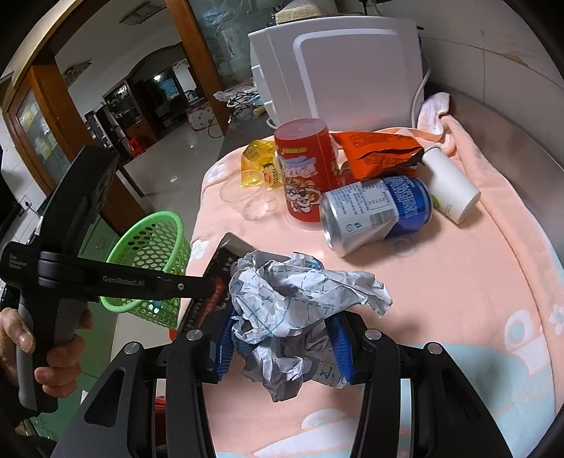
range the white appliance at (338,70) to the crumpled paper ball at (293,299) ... 351 millimeters
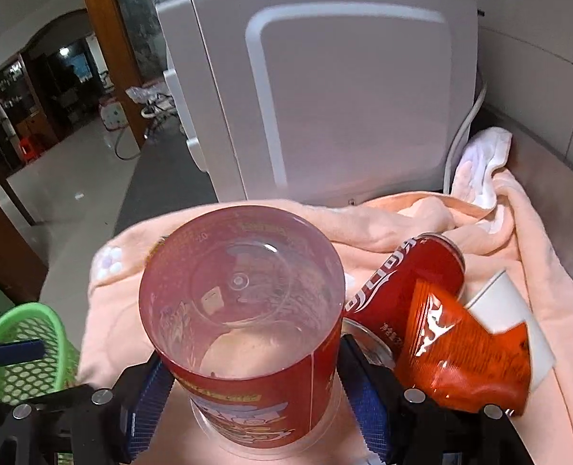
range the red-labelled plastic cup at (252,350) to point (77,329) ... 1495 millimeters
